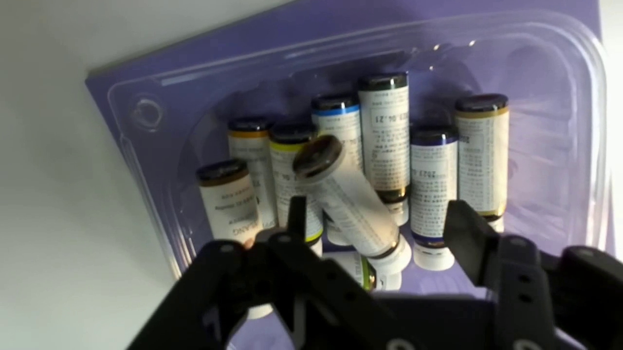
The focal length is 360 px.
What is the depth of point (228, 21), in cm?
17.8
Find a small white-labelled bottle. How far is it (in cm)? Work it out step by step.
Position in the image: (332, 180)
Edges: (334, 221), (375, 192)
Size in the image = √((375 - 334)² + (221 - 192)²) = 50 px
Real size ≈ 2.3 cm
Distance = focal length · real size / size in the image = 360 · 2.3 / 50 = 16.6 cm
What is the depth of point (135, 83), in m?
0.187
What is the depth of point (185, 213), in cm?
20.7
